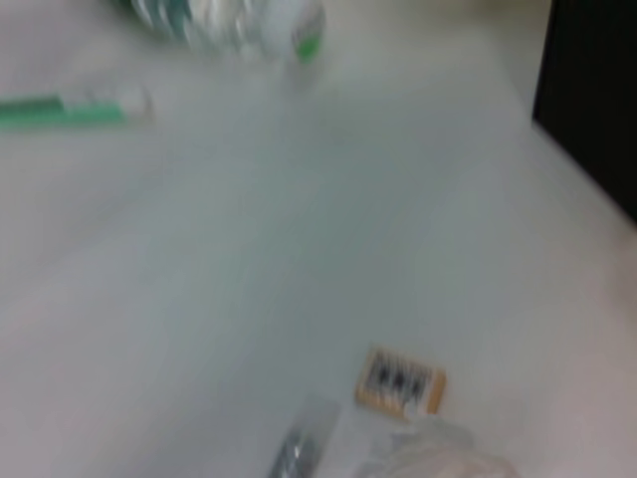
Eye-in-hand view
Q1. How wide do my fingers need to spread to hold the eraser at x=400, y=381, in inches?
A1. Around 1.3 inches, I'd say.

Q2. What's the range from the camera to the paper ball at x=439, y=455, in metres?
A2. About 0.235 metres.

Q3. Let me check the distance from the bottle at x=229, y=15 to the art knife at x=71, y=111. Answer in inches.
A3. They're about 4.0 inches apart.

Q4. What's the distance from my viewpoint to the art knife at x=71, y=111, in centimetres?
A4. It's roughly 33.1 centimetres from the lens.

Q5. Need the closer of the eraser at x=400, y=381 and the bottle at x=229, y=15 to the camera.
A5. Should be the eraser.

